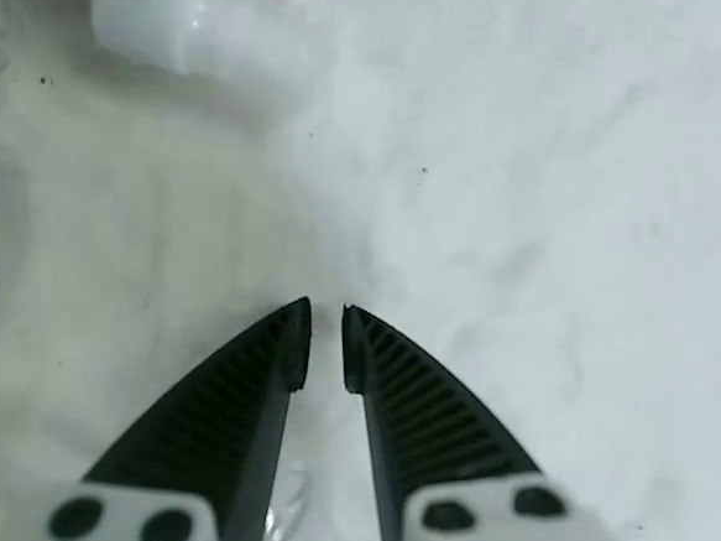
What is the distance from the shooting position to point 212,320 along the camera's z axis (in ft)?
0.458

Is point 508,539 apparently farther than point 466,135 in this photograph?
No

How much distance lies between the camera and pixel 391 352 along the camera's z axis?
11.8 centimetres

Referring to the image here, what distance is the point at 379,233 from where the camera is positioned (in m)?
0.142

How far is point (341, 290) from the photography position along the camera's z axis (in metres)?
0.143

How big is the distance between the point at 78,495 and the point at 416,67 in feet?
0.378

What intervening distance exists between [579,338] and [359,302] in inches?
2.36

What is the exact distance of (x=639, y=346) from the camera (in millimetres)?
150

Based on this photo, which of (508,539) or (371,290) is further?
(371,290)

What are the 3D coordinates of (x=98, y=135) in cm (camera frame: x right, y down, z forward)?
(-6.2, -3.2, 13.2)

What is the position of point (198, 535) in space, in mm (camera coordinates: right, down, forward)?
(-21, 34, 73)

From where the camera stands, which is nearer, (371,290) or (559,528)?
(559,528)

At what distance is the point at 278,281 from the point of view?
0.141 m

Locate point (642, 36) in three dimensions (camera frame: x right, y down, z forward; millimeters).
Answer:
(73, -61, 144)

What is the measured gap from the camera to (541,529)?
7.5cm

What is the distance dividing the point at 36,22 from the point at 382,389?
0.114 m

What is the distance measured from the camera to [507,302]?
0.147 m

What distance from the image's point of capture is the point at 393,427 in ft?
0.320

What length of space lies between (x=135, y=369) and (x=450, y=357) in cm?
8.0

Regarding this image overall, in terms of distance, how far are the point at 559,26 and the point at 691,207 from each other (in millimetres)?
59

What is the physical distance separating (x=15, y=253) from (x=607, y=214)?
0.148 m
